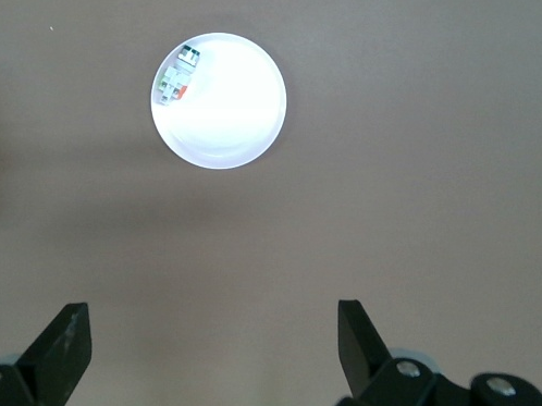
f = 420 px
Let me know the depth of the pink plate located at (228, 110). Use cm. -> Roughly 58.9 cm.
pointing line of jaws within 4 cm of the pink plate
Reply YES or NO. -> NO.
